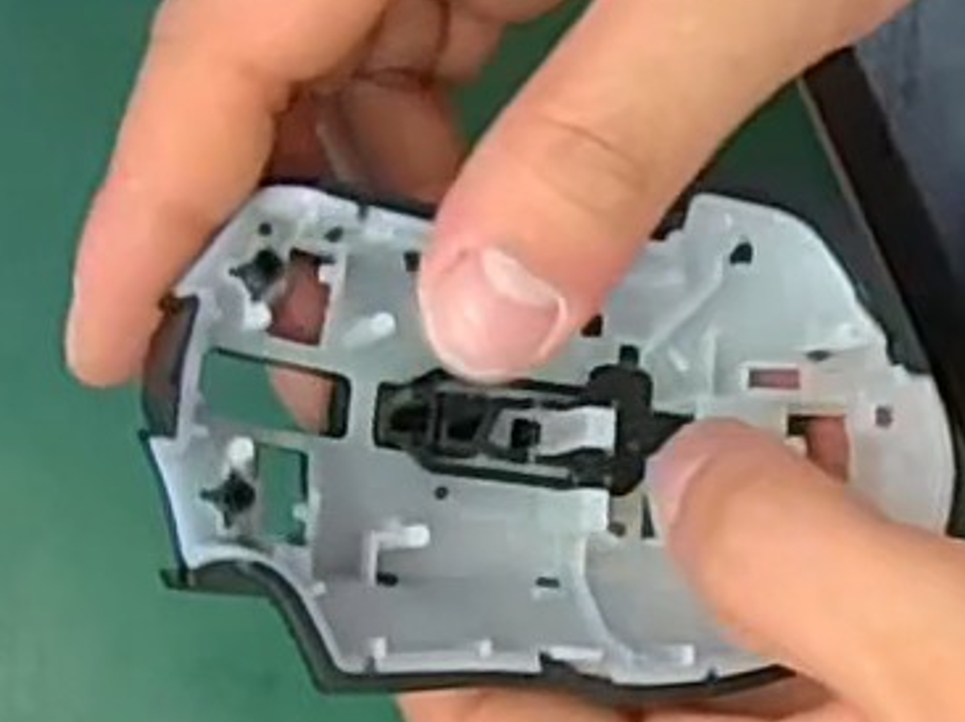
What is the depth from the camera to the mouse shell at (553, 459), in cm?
24.6
